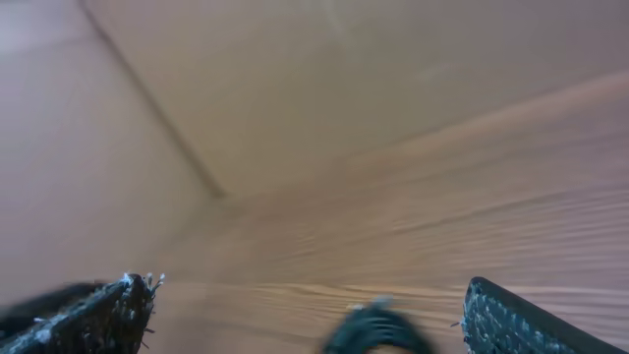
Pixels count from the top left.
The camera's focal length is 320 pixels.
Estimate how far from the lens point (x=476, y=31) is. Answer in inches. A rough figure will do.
around 20 in

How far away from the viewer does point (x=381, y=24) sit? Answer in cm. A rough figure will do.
around 56 cm

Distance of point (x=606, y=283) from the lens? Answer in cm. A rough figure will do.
around 24 cm

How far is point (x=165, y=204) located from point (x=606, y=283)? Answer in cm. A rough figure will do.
around 106 cm

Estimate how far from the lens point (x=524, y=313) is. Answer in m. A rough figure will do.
around 0.07 m

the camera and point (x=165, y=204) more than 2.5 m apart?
no

